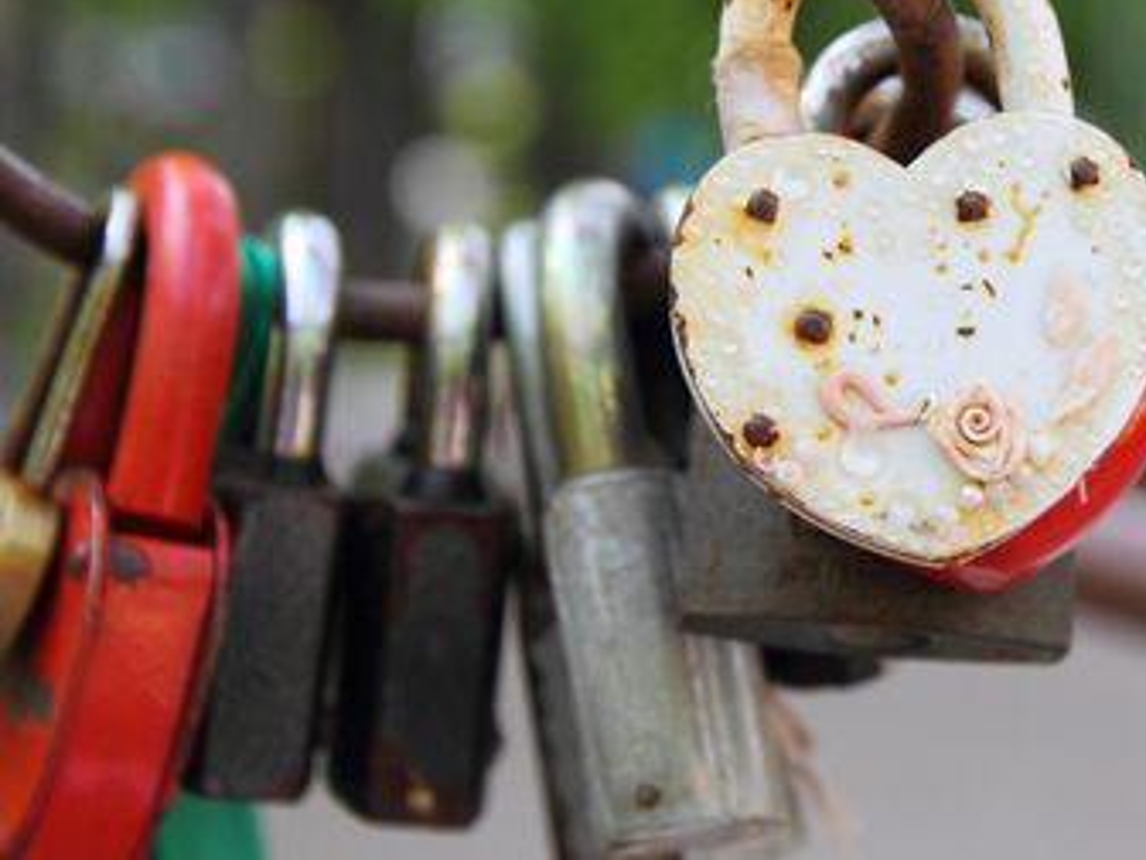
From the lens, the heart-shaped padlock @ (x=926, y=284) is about 16 in away.
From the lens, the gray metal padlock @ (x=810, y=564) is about 17 in away.
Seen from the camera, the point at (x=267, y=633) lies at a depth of 18 in.
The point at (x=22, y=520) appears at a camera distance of 17 in.
